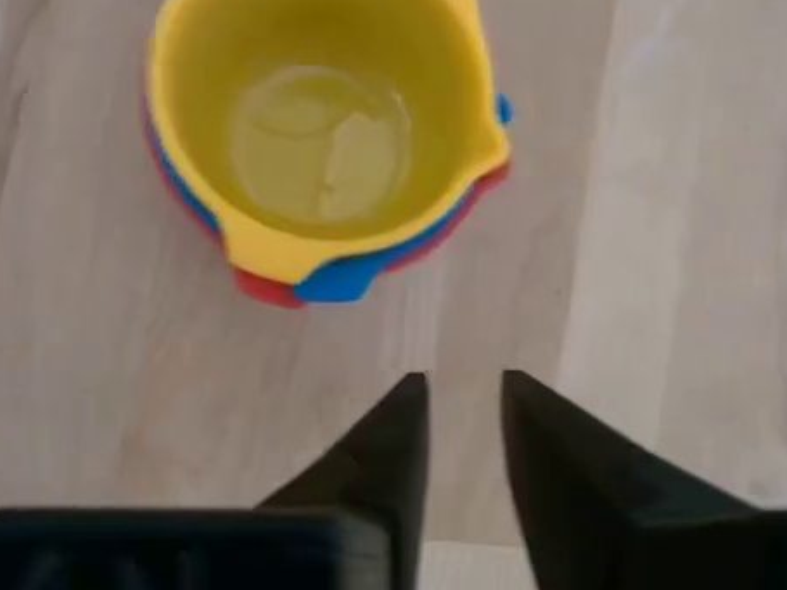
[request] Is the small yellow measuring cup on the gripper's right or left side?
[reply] left
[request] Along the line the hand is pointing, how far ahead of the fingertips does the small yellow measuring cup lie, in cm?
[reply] 8.3
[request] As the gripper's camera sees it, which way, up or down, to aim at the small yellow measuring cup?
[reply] up
